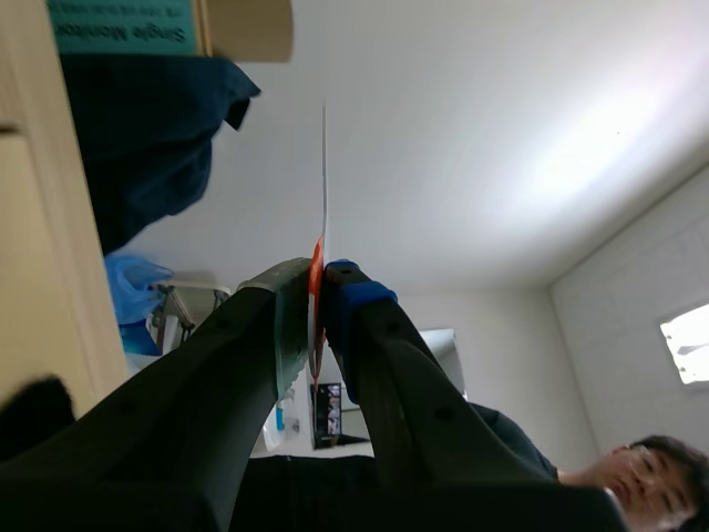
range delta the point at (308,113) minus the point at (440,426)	115 centimeters.
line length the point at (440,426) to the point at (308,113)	125 centimeters.
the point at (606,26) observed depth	104 centimeters.
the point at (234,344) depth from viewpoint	8 centimeters.
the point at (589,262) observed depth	226 centimeters.
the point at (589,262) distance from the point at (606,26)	147 centimeters.
